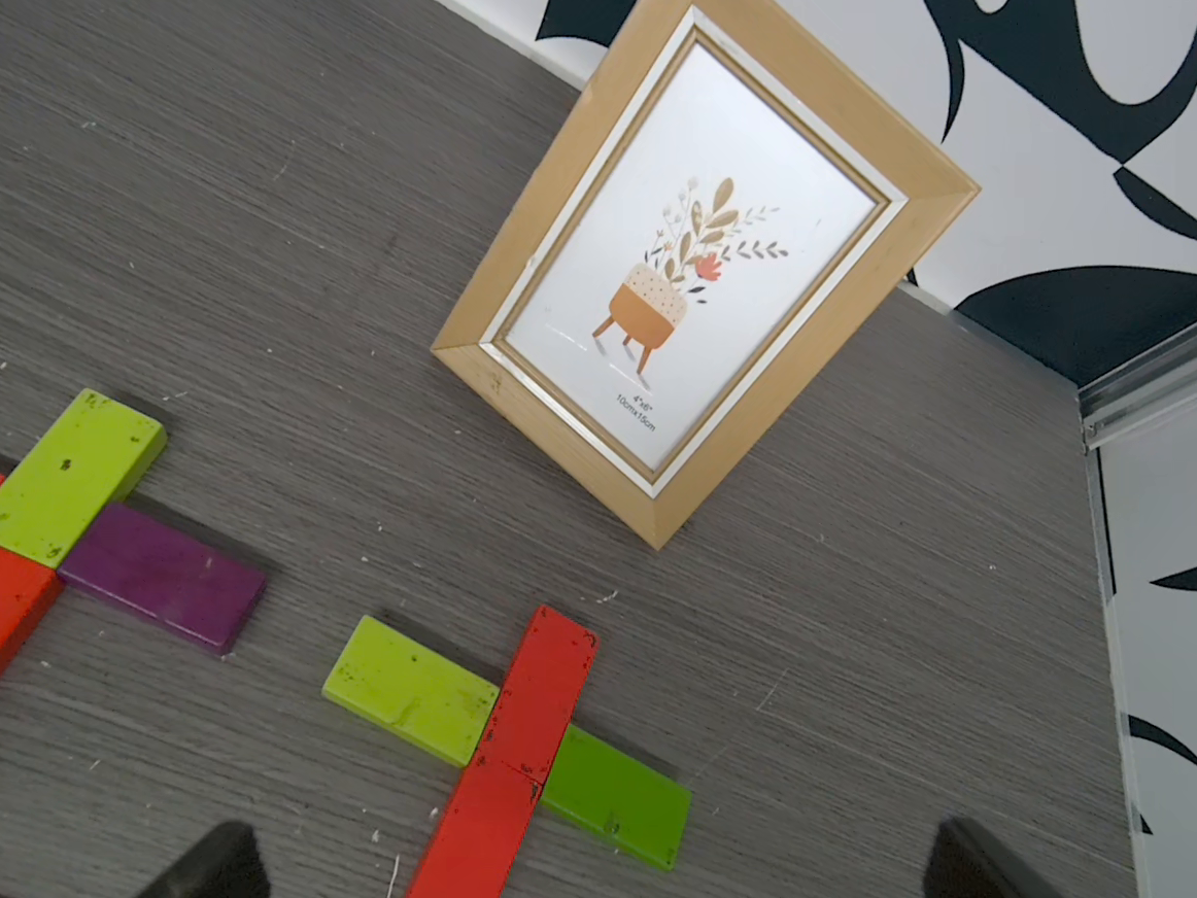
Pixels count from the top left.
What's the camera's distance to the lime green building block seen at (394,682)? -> around 258 millimeters
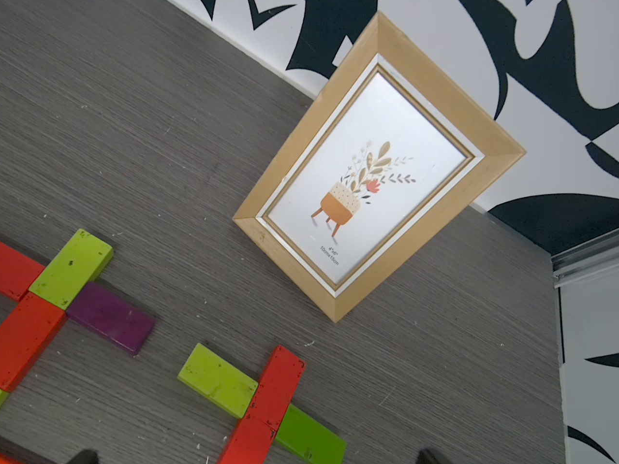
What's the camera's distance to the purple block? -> around 249 millimeters
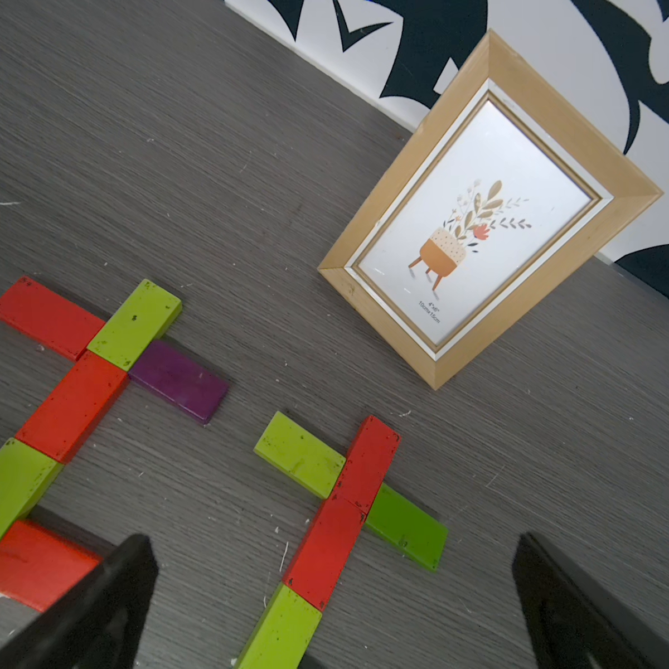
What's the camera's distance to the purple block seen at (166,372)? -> around 251 millimeters
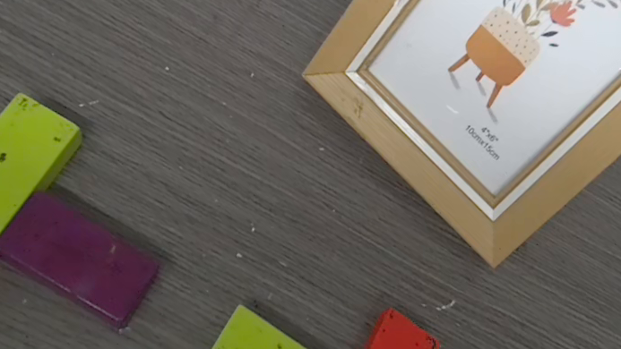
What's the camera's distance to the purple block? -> around 247 millimeters
